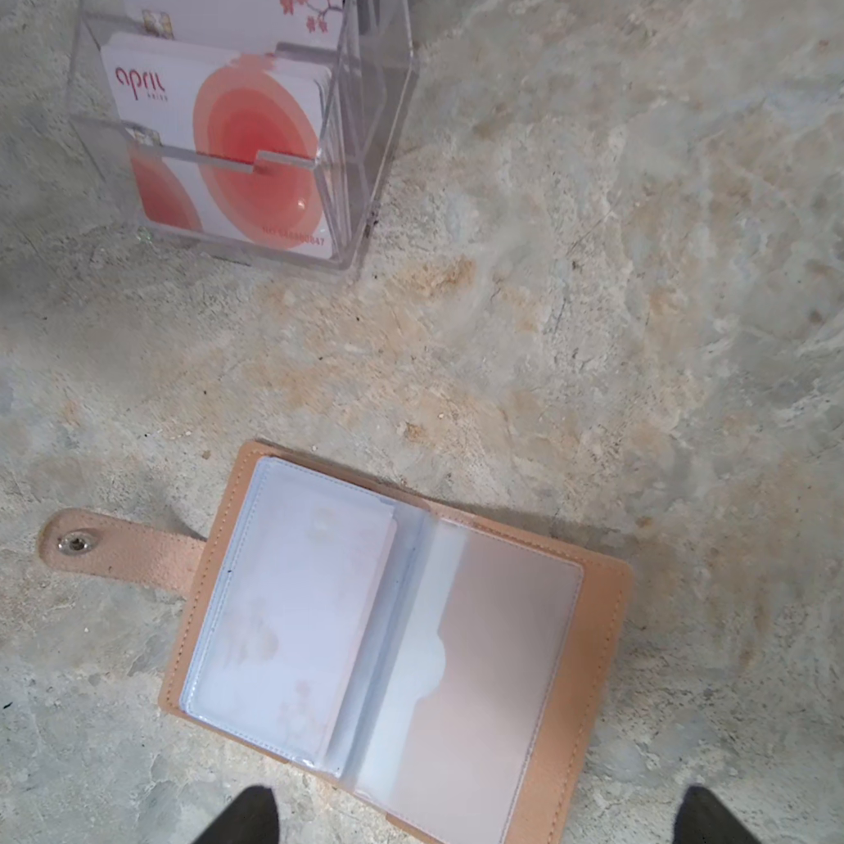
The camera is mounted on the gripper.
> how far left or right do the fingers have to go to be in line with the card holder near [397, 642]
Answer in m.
0.029 m left, roughly.
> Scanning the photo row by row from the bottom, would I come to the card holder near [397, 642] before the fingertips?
No.
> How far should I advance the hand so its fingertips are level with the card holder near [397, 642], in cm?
About 10.3 cm.
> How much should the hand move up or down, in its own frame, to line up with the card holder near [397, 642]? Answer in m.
Move the gripper 0.053 m down.
